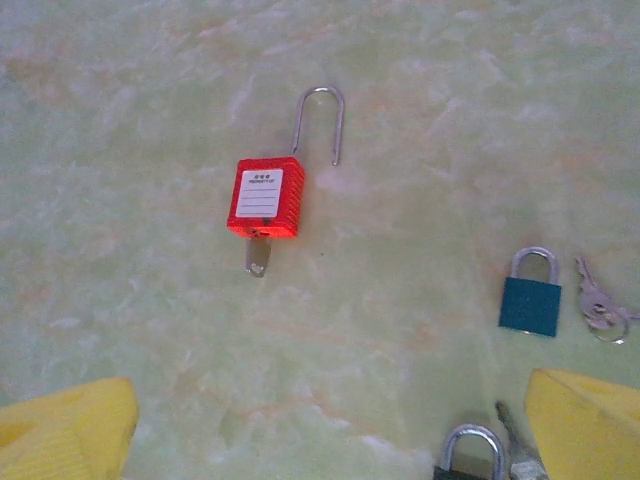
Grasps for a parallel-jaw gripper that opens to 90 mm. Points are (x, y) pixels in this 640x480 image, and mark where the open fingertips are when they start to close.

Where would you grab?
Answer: [[211, 222], [336, 203]]

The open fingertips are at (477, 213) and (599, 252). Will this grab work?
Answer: No

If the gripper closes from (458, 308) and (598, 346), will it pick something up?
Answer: Yes

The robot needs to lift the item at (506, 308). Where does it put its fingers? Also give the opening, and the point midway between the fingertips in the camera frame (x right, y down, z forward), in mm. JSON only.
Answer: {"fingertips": [[480, 279], [585, 301]], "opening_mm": 47, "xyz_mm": [101, 24, 188]}

